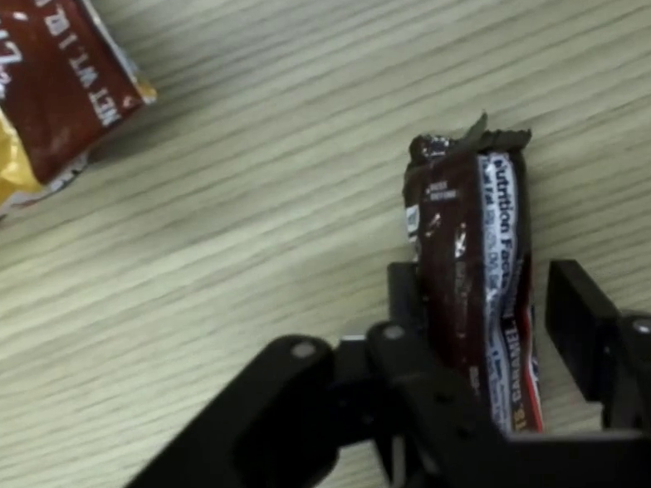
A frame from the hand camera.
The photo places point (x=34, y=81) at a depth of 15 centimeters.
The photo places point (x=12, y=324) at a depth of 19 centimeters.
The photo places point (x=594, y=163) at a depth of 18 centimeters.
